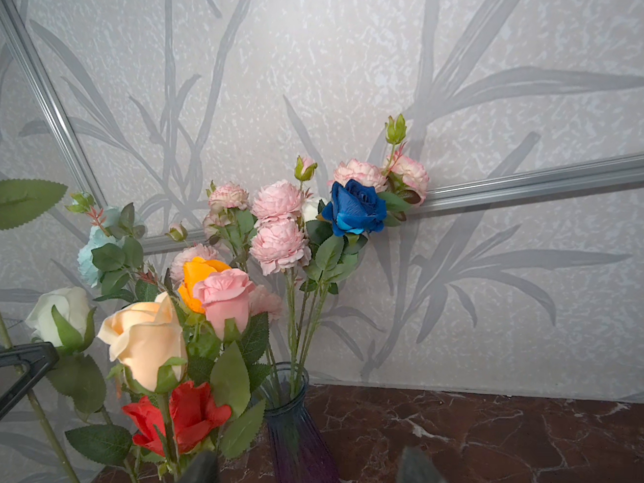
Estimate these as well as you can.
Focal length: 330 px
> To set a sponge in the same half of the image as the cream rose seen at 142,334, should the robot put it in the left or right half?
left
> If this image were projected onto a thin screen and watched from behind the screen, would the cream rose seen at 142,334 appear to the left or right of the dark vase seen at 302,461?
right
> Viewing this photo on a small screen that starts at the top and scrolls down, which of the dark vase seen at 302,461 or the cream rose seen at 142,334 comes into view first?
the cream rose
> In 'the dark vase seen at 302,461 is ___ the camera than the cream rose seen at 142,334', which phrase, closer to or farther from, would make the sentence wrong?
closer to
